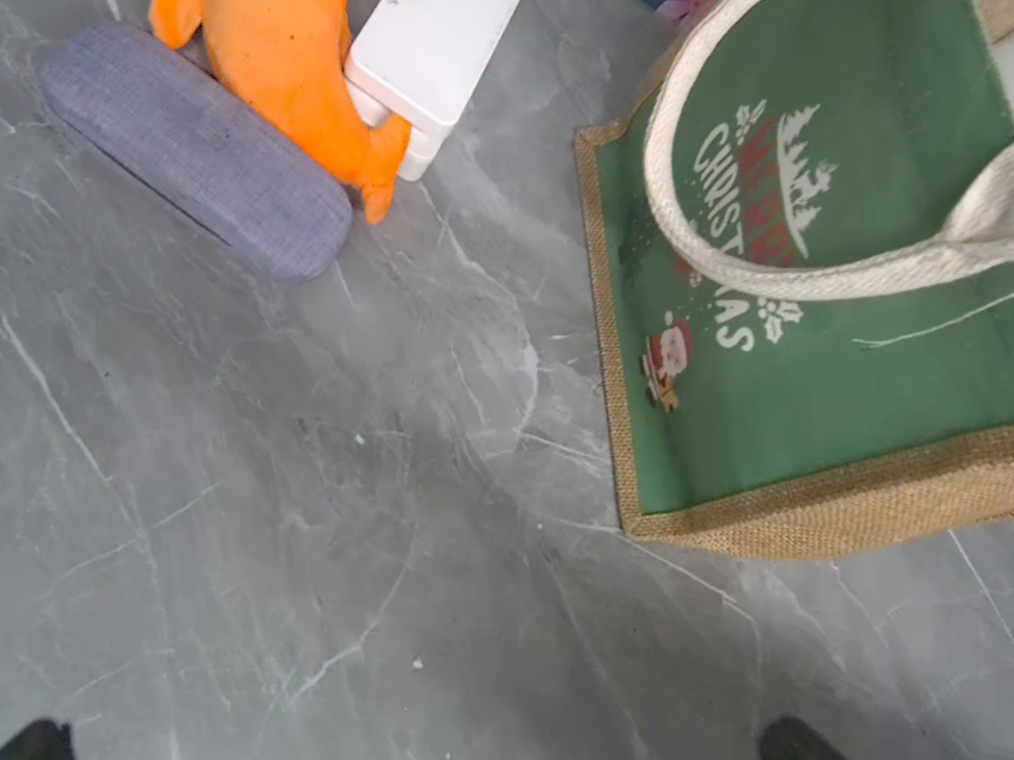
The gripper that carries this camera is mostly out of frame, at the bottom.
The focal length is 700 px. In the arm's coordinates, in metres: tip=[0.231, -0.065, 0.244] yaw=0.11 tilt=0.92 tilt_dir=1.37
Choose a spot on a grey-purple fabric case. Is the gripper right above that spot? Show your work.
Grey-purple fabric case: at (194, 152)
Where the gripper would land: (222, 694)
Offset right in the image: about -0.041 m
Offset up in the image: about 0.219 m
Image right, in the arm's axes = (cos(yaw), sin(yaw)) = (cos(0.11), sin(0.11)) = (0.994, 0.110)
Image up, in the arm's axes = (-sin(yaw), cos(yaw)) = (-0.110, 0.994)
Move = offset right * image right + offset up * image up = -0.041 * (0.994, 0.110) + 0.219 * (-0.110, 0.994) = (-0.065, 0.213) m
Target = tip + move = (0.231, -0.065) + (-0.065, 0.213) = (0.166, 0.148) m
Distance to move = sqrt((-0.065)^2 + 0.213^2) = 0.223 m
Lined up (within 0.02 m)? 0.223 >= 0.02, so no
